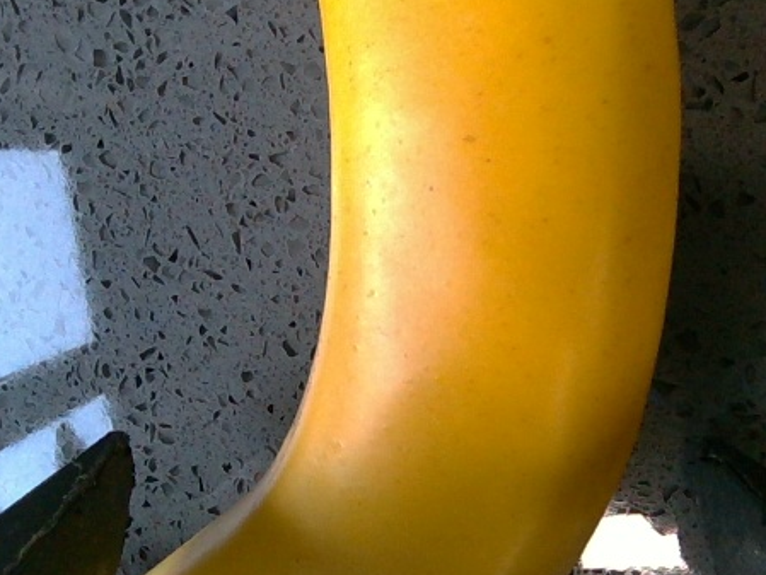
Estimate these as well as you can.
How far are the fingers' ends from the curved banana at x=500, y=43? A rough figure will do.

6 centimetres.

